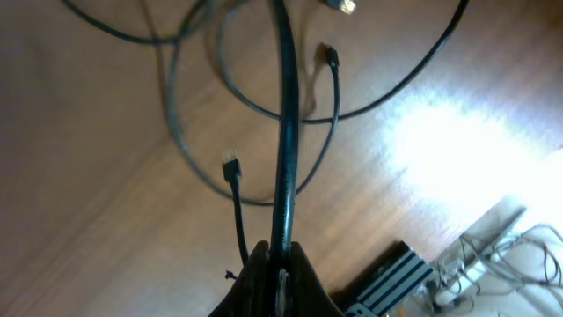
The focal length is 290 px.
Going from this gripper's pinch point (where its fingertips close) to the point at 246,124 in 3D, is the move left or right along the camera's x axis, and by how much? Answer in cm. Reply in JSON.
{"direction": "left", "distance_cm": 3.8}

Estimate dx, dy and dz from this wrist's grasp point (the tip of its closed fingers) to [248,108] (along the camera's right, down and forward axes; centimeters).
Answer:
(-3.5, -9.1, 23.5)

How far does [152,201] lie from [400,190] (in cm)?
31.8

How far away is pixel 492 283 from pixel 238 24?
5.418 ft

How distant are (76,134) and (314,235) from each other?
1.031 ft

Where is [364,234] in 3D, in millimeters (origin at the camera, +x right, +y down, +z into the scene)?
(117, 106, 391)

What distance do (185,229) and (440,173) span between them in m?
0.341

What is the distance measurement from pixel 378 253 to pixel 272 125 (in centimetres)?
23.7

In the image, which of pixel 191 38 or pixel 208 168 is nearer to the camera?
pixel 191 38

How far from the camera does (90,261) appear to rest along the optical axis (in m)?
0.367

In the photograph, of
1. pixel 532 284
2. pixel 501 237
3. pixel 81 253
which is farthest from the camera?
pixel 501 237

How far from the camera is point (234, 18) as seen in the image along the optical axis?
0.302m

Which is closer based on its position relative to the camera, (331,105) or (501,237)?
(331,105)

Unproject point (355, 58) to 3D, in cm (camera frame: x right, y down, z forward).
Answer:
(8.7, -11.2, 32.4)

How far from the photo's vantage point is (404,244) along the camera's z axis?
397 millimetres

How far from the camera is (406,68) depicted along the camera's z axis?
331 mm

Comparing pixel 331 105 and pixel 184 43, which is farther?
pixel 331 105

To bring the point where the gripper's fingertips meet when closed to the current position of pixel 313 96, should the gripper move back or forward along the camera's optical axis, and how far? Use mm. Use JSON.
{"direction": "forward", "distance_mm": 237}

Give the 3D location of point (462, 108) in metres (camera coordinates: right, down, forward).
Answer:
(0.227, -0.060, 0.352)

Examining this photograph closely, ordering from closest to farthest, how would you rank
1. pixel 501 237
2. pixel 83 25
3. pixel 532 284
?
pixel 83 25, pixel 532 284, pixel 501 237

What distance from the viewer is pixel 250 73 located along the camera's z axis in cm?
31.9

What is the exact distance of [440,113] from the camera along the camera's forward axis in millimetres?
351

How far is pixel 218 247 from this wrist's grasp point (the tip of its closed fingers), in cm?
30.6

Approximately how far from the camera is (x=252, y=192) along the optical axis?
0.359 metres

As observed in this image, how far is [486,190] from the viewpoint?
388 millimetres

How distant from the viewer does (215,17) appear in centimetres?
30.0

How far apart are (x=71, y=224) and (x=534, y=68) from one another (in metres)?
0.600
